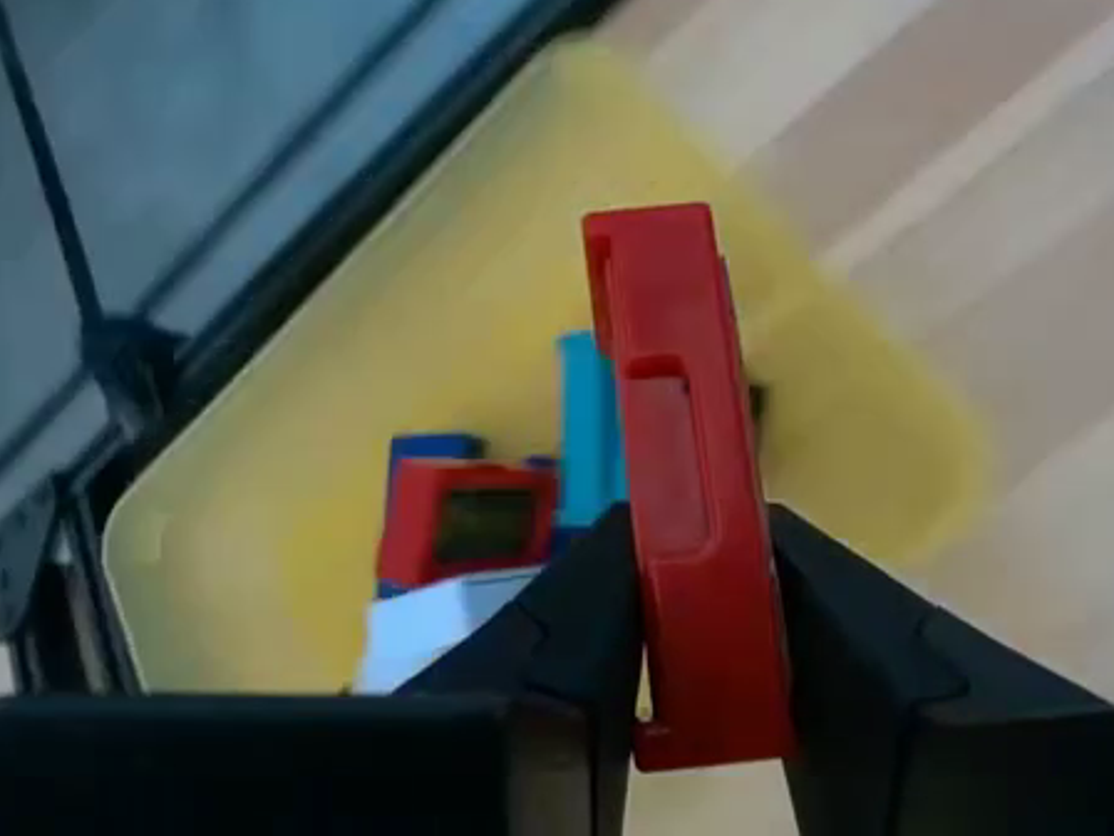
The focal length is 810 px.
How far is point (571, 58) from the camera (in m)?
0.250
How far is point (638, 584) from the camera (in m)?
0.082
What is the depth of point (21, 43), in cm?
245.2
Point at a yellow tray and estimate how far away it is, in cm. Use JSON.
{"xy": [266, 502], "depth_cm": 34.6}
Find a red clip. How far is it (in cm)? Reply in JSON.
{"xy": [673, 467], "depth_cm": 8.7}
